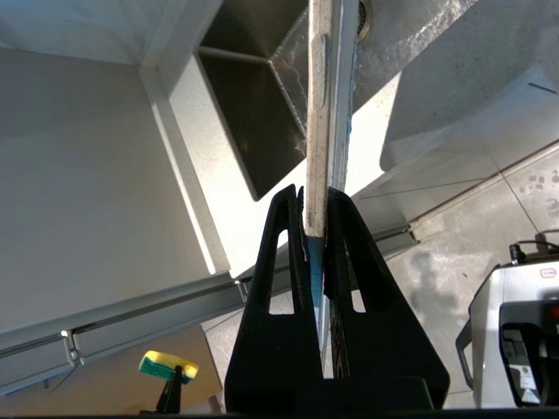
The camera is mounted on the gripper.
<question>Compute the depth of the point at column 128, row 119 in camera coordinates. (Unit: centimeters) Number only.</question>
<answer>90.7</answer>
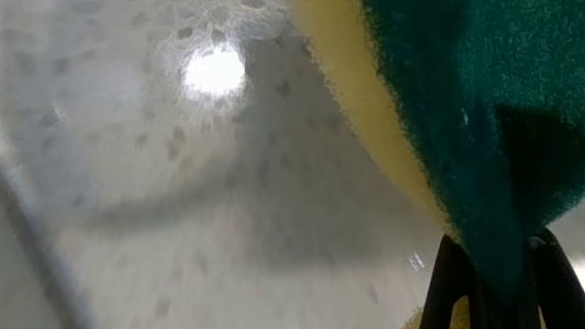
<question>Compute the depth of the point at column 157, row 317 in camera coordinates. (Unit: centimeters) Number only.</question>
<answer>17.4</answer>
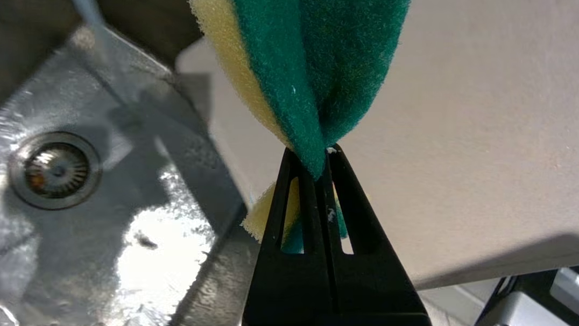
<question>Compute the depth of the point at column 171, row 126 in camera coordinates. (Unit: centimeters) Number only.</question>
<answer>59.4</answer>
